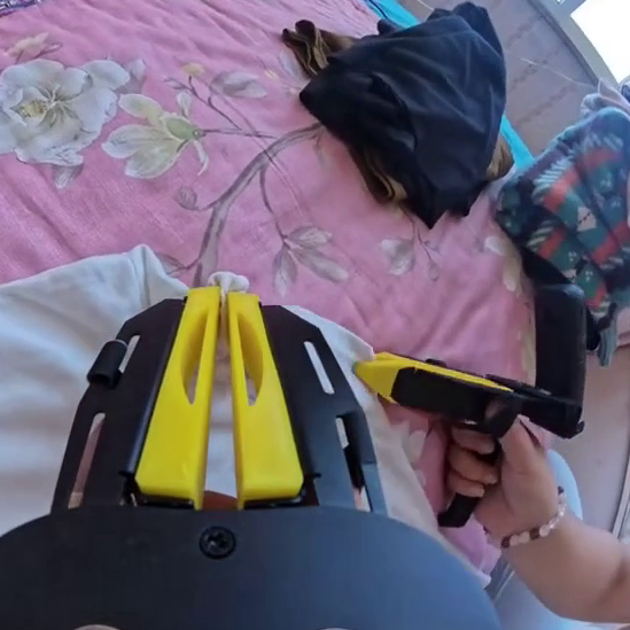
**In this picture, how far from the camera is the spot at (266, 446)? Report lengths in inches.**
3

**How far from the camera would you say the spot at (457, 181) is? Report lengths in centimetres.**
31

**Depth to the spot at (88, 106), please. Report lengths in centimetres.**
15

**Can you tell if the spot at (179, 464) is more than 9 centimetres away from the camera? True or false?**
false

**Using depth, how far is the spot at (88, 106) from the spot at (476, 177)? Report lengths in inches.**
15

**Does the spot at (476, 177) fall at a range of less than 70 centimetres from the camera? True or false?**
true

